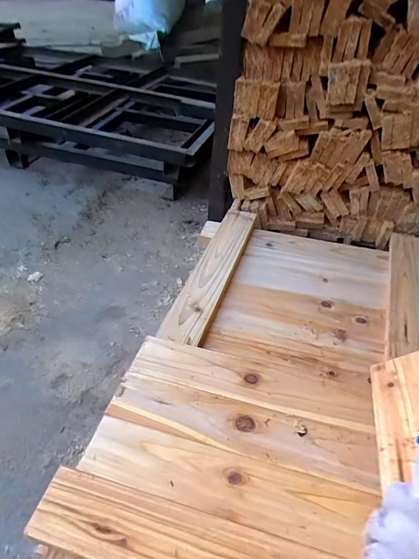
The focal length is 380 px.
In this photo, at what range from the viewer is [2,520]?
632mm

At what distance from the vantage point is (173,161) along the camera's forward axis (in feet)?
4.602

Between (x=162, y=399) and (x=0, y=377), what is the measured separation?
0.531m

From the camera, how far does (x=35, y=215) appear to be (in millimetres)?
1397

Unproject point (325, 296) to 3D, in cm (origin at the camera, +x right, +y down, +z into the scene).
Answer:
(23.0, 3.4, 74.9)

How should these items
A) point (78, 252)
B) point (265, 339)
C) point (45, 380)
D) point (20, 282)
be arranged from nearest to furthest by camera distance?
point (265, 339) < point (45, 380) < point (20, 282) < point (78, 252)

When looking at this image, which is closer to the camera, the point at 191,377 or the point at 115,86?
the point at 191,377

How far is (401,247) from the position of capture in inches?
33.58

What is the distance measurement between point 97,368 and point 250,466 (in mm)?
533

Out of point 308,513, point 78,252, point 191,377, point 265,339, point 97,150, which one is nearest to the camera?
point 308,513

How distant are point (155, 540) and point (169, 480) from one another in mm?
59

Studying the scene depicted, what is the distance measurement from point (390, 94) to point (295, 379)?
2.141 feet

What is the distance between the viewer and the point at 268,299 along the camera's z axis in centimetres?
74.4

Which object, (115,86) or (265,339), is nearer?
(265,339)

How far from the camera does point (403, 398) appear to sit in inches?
17.80

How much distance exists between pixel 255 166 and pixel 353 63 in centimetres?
31.0

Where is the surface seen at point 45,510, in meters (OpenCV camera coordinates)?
(-0.174, 0.244, 0.400)

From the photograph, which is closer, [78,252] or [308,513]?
[308,513]

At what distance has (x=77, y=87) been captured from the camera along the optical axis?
190.7 cm

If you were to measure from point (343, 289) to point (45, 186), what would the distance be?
1.340m

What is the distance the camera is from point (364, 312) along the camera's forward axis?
0.717 meters

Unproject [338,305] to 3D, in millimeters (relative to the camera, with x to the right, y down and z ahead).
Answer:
(250, 50, 734)

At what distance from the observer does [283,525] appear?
1.314ft
